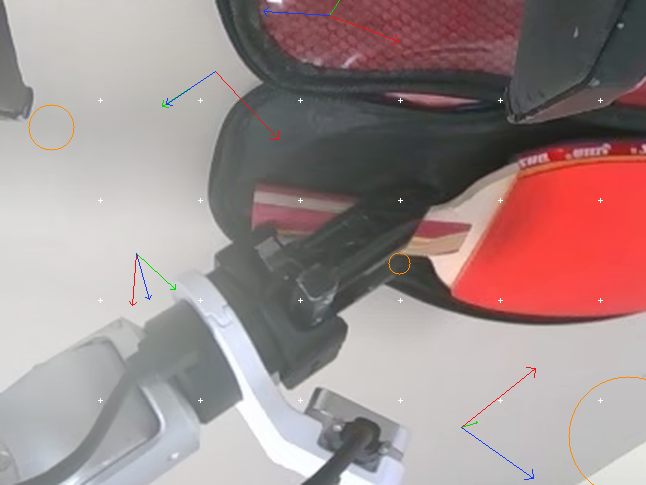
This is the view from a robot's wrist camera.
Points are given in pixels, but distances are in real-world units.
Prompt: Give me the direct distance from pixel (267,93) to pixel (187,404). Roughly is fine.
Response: ~12 centimeters

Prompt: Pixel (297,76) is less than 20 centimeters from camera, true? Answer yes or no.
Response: no

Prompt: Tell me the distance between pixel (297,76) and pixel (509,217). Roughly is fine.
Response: roughly 13 centimeters

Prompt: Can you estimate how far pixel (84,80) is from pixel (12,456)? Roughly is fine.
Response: Roughly 14 centimeters in a straight line.

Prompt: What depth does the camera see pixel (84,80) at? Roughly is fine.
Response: The camera is 28 centimeters from pixel (84,80).

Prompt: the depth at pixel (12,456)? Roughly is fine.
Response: Roughly 26 centimeters from the viewpoint.

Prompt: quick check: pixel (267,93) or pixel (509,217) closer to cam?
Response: Pixel (267,93).

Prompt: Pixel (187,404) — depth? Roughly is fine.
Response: 29 centimeters from the camera.

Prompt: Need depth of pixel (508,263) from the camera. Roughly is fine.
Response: I'd estimate 38 centimeters.

